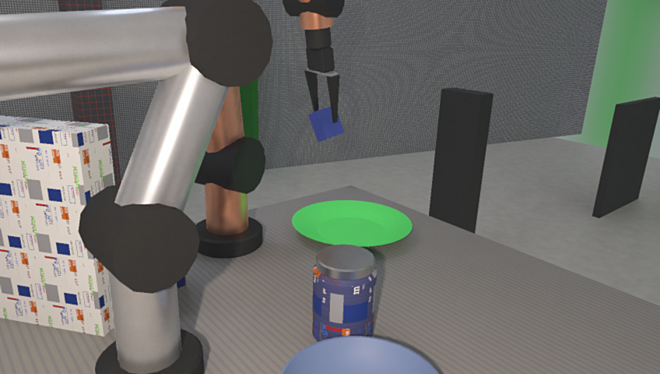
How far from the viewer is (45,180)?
0.606m

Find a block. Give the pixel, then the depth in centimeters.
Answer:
(324, 124), 120.8 centimeters

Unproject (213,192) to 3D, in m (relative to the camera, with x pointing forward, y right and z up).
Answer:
(0.877, -0.205, -0.009)

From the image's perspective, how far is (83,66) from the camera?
1.419ft

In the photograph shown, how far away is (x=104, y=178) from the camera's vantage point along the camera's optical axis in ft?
2.075

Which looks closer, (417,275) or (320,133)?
(417,275)

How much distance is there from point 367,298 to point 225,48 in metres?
0.347

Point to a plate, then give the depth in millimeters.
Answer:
(352,223), 1051 millimeters

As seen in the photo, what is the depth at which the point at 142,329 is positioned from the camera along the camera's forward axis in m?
0.530

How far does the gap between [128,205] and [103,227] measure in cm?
3.1

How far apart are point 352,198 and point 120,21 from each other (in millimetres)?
819

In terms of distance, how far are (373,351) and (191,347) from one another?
0.217 metres

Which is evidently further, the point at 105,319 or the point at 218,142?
the point at 218,142

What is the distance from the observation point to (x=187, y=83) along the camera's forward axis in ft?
1.632

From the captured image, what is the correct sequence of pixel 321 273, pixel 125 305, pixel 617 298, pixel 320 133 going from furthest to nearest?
pixel 320 133 → pixel 617 298 → pixel 321 273 → pixel 125 305

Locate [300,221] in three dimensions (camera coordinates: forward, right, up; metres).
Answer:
(1.015, -0.060, -0.071)

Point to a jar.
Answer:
(343, 292)

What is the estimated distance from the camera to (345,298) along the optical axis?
0.619 metres

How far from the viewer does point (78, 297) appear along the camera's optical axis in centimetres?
65.2

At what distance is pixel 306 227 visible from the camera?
0.999 meters
